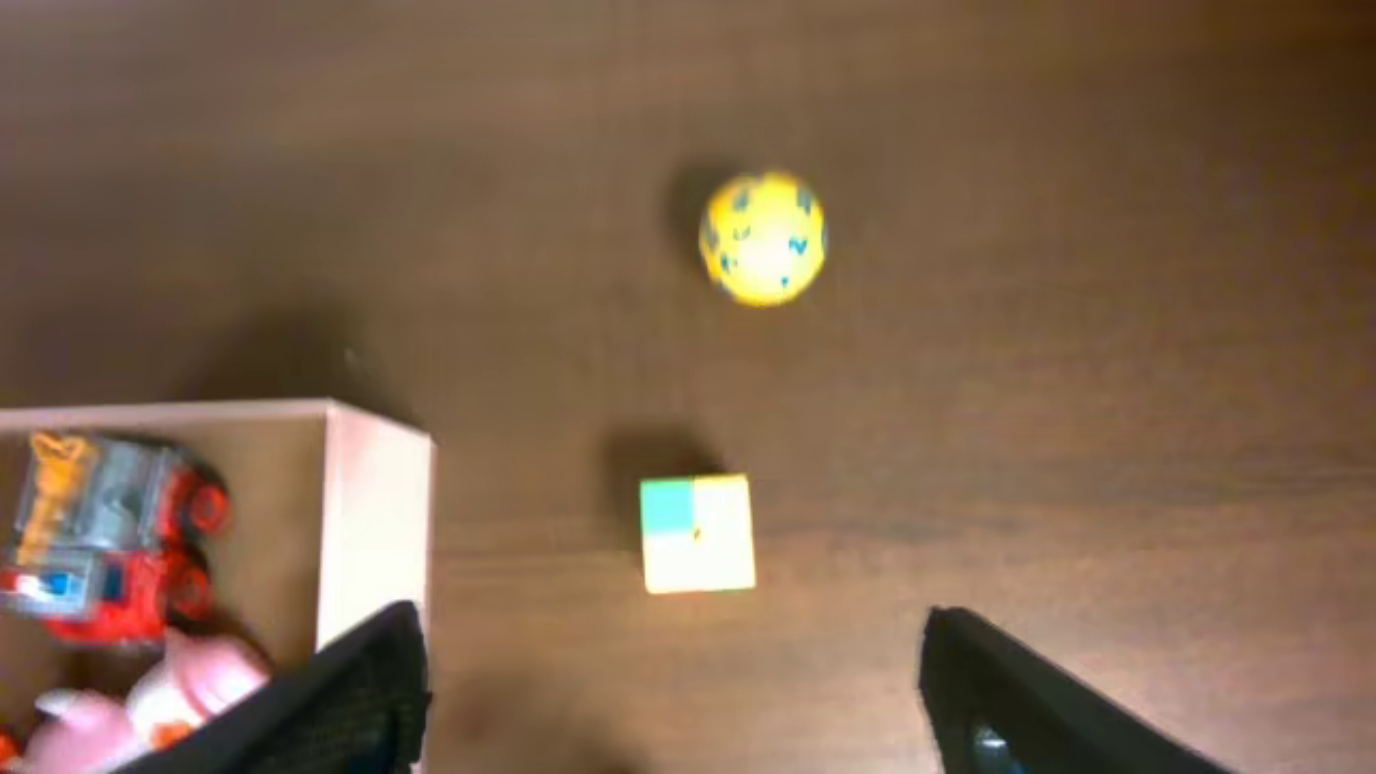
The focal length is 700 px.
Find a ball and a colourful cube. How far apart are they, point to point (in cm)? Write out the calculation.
Ball: pixel (762, 239), depth: about 34.2 cm
Colourful cube: pixel (695, 508), depth: about 32.5 cm
Gap in the image plane: about 13.3 cm
Depth gap = 34.2 - 32.5 = 1.7 cm
Distance = sqrt(gap in the image plane^2 + depth gap^2) = sqrt(13.3^2 + 1.7^2) = 13.4 cm
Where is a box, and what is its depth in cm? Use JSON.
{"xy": [304, 476], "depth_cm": 38.2}
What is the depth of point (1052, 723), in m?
0.065
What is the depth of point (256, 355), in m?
0.400
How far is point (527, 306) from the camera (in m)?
0.404
